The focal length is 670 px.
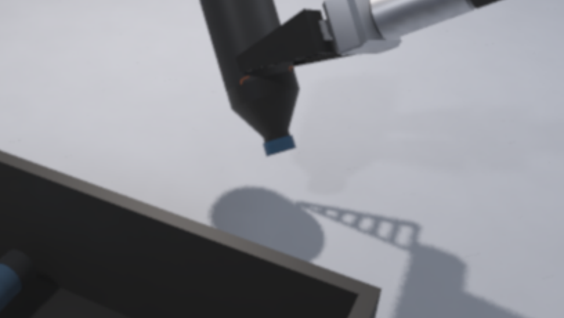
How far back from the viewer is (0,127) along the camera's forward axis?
75.8cm

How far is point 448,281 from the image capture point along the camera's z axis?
0.615 m

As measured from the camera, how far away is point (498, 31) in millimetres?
1084

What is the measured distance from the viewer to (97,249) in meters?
0.518

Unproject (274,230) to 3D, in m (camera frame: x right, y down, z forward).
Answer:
(-0.008, 0.068, 0.652)

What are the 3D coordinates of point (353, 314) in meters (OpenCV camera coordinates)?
(0.043, 0.094, 0.415)

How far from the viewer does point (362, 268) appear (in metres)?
0.619

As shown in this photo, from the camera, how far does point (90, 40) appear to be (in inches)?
37.55

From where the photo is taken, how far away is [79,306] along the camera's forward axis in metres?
0.552

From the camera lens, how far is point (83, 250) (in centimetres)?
52.6

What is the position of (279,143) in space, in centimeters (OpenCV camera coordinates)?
(-0.2, -1.5, 62.3)

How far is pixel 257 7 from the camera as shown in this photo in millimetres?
606
